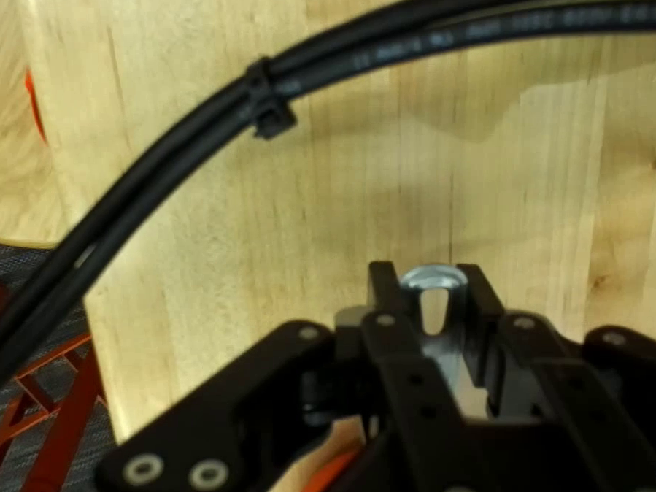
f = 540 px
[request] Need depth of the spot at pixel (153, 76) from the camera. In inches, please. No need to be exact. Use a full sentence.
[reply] The distance from the camera to the spot at pixel (153, 76) is 6in.
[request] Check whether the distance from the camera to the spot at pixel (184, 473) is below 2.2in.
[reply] no
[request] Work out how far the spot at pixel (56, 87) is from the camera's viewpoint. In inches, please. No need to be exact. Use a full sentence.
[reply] Measured from the camera, the spot at pixel (56, 87) is 6in away.
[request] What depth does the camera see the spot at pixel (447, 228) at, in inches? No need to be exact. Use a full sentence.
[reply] In camera coordinates, the spot at pixel (447, 228) has a depth of 8in.
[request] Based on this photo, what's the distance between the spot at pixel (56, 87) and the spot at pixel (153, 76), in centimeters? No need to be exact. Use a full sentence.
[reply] The spot at pixel (153, 76) lies at a distance from the spot at pixel (56, 87) of about 3cm.
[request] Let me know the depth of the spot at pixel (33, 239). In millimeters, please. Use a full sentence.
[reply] In camera coordinates, the spot at pixel (33, 239) has a depth of 486mm.
